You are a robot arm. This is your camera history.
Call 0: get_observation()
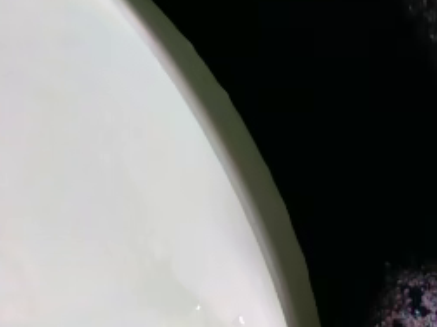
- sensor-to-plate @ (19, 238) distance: 138 millimetres.
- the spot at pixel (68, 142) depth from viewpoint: 125 millimetres.
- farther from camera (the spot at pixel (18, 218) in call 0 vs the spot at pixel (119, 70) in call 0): The spot at pixel (18, 218) in call 0.
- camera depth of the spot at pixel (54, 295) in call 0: 136 millimetres.
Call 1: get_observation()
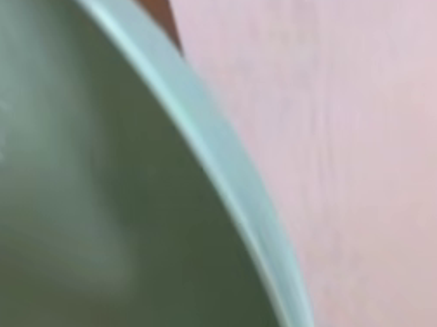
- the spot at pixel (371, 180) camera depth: 633 millimetres.
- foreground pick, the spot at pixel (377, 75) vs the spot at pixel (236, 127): The spot at pixel (377, 75).
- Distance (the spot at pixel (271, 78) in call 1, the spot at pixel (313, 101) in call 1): 50 millimetres.
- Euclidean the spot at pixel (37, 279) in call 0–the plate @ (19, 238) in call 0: 10 millimetres.
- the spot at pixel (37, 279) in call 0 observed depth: 138 millimetres.
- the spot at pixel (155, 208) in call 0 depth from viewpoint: 117 millimetres.
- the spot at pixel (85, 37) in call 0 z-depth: 119 millimetres.
